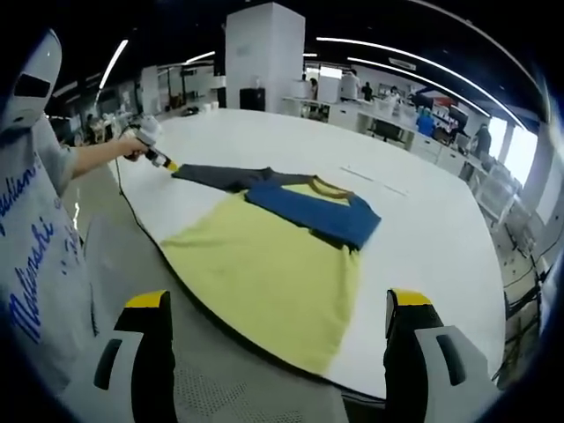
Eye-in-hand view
Less than 100 millimeters from the camera: is that where the garment at (273, 256) is? Reply YES or NO.
NO.
Less than 340 millimeters from the camera: is that where the surface at (176, 334) is? Reply YES or NO.
YES.
Less than 300 millimeters from the camera: is that where the surface at (181, 181) is? Reply YES or NO.
NO.
Less than 1000 millimeters from the camera: is that where the surface at (324, 179) is? Reply YES or NO.
YES.
Less than 400 millimeters from the camera: is that where the surface at (202, 352) is? Reply YES or NO.
YES.
Less than 3000 millimeters from the camera: is that where the surface at (145, 98) is? Reply YES or NO.
NO.
Find the depth of the surface at (419, 134).
Approx. 1631 millimeters.
The garment at (273, 256) to the surface at (145, 98), how far?
Approx. 6803 millimeters.
